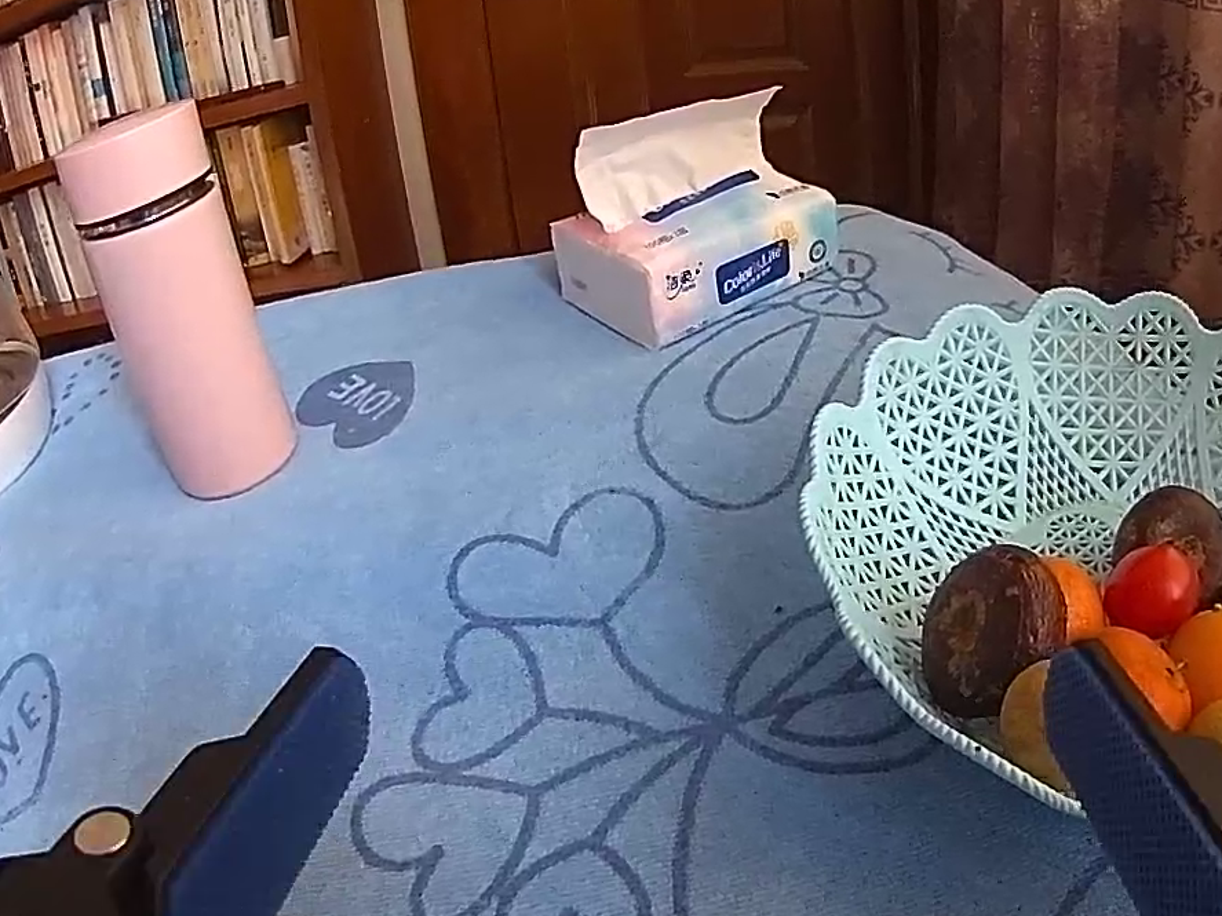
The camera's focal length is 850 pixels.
1. Pulling the basket at (1031, 429) to centre it in the picture: is the trailing edge its left or right side?
right
2. If a radar at the camera scanned the scene, which of the pale pink cylindrical flask or the tissue pack would give the longer echo delay?
the tissue pack
3. Knock the pale pink cylindrical flask into the brownish round fruit at (992, 621): which way does the brownish round fruit at (992, 621) go on camera, left or right?
right
4. To tow the tissue pack farther from the brownish round fruit at (992, 621), which way should the robot drag it, right or left?
left
5. If the photo were rotated 90 degrees clockwise, which would be further left: the pale pink cylindrical flask or the brownish round fruit at (992, 621)?
the brownish round fruit
6. The basket at (1031, 429) would linger in the frame longest under a pan in which direction, right or left?
right
